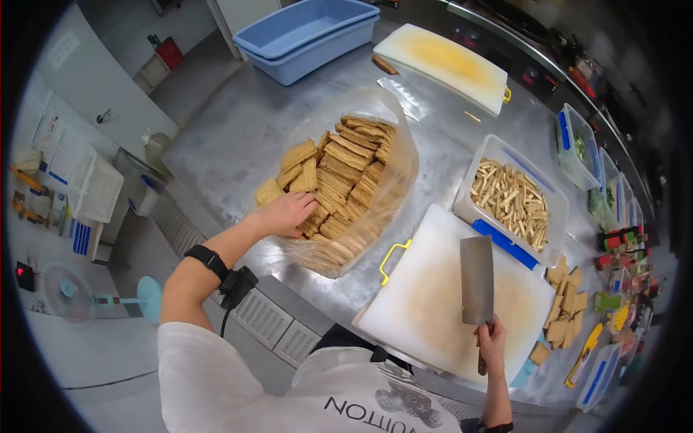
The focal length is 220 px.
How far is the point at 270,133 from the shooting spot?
2.061ft

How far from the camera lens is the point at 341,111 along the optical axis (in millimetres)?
616

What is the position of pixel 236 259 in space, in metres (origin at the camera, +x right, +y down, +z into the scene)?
(-0.171, 0.087, 0.311)

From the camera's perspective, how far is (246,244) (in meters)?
0.335

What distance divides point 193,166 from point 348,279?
2.049 feet

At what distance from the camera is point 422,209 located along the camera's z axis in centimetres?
54.2

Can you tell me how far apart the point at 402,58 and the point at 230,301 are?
36.28 inches

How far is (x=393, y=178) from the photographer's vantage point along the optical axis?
353 mm

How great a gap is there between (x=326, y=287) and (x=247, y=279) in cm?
23.7

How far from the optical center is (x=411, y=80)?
672mm

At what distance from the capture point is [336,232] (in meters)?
0.472

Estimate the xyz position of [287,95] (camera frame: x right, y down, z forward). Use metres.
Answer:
(-0.198, -0.374, 0.682)

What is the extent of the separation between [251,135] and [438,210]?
589mm

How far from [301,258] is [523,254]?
1.719 feet

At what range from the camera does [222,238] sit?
1.006 ft

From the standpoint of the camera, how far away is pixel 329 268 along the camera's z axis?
447 mm

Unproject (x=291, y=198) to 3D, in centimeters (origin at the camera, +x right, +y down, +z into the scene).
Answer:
(-10.5, -1.0, 43.2)

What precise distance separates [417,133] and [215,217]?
2.120 ft
